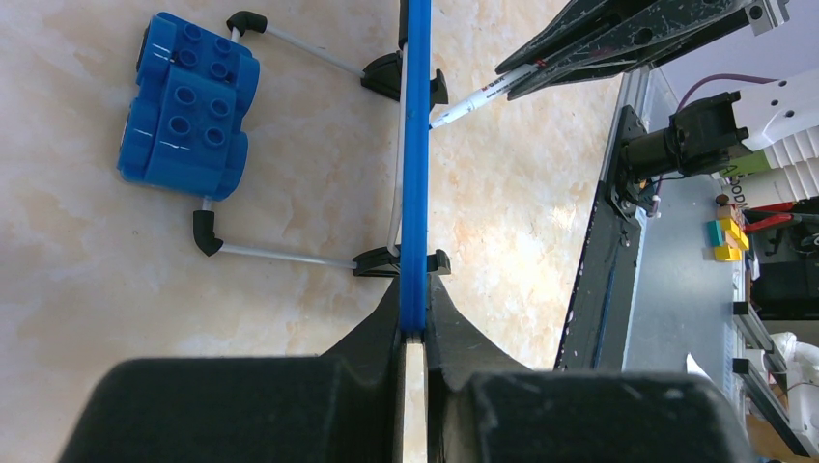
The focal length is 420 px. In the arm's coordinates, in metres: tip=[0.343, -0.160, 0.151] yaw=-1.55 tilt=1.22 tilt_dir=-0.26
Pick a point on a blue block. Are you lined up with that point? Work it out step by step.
Blue block: pixel (183, 149)
Spot straight below the gripper: (281, 309)
Offset right in the image ≈ -0.070 m
Offset up in the image ≈ 0.071 m
Image right, in the arm's axes = (cos(yaw), sin(yaw)) = (cos(-1.55), sin(-1.55)) = (0.021, -1.000)
Image up, in the arm's axes = (-sin(yaw), cos(yaw)) = (1.000, 0.021)
Move = offset right × image right + offset up × image up = -0.070 × (0.021, -1.000) + 0.071 × (1.000, 0.021) = (0.070, 0.071) m
New position = tip + move = (0.343, -0.160) + (0.070, 0.071) = (0.413, -0.089) m
Distance to move = √(0.070² + 0.071²) = 0.100 m
Lined up (within 0.02 m)? 0.100 ≥ 0.02, so no
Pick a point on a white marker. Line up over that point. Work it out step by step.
White marker: pixel (507, 81)
Spot straight below the gripper: (281, 309)
Offset right in the image ≈ 0.092 m
Offset up in the image ≈ 0.137 m
Image right, in the arm's axes = (cos(yaw), sin(yaw)) = (cos(-1.55), sin(-1.55)) = (0.021, -1.000)
Image up, in the arm's axes = (-sin(yaw), cos(yaw)) = (1.000, 0.021)
Move = offset right × image right + offset up × image up = 0.092 × (0.021, -1.000) + 0.137 × (1.000, 0.021) = (0.139, -0.089) m
New position = tip + move = (0.343, -0.160) + (0.139, -0.089) = (0.482, -0.249) m
Distance to move = √(0.139² + (-0.089)²) = 0.165 m
Lined up before moving (within 0.02 m)? 0.165 ≥ 0.02, so no
